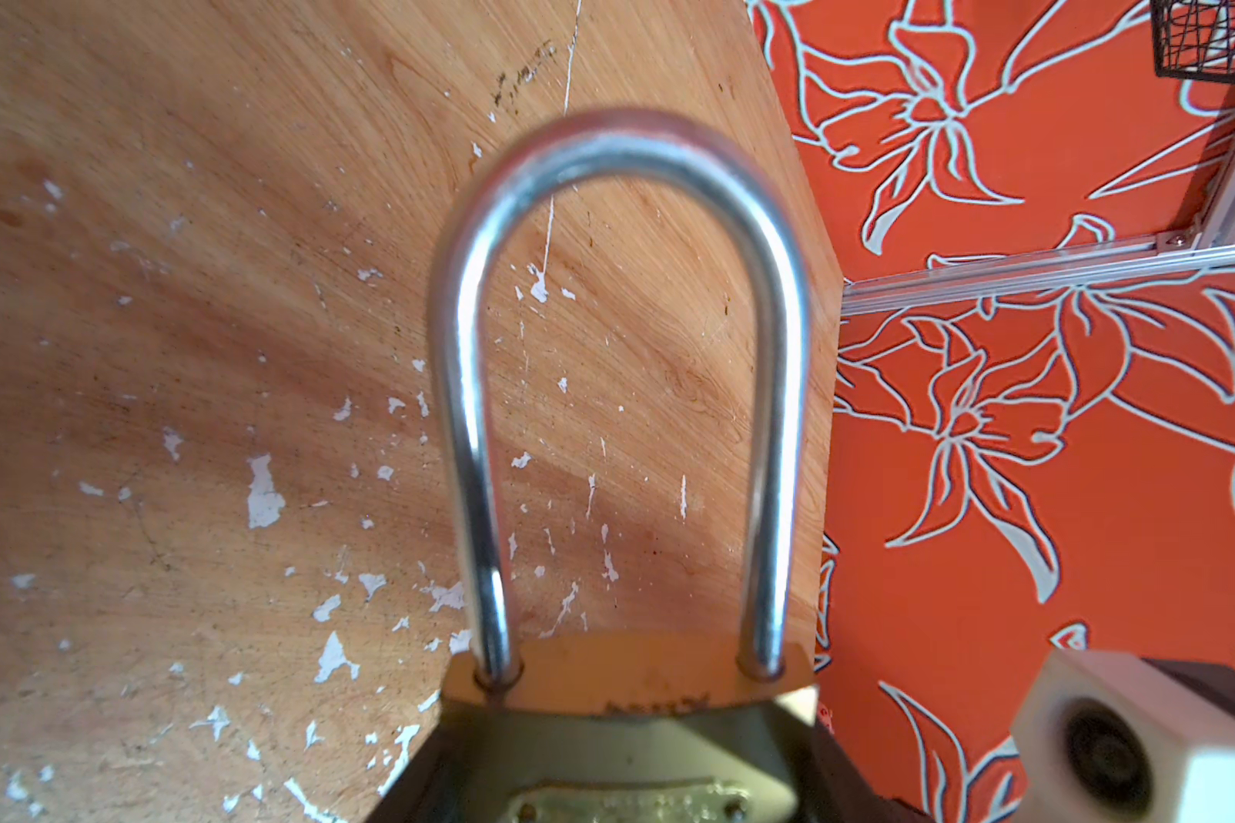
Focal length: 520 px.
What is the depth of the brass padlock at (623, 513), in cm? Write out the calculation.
Real size ≈ 4.7 cm
Endpoints: (455, 516), (794, 511)
Size in pixels = sqrt((794 - 455)^2 + (516 - 511)^2) = 339 px
Distance = focal length * real size / size in pixels = 520 * 4.7 / 339 = 7.2 cm
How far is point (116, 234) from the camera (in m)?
0.126
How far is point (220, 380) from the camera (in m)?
0.142
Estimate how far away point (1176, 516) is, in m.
0.551
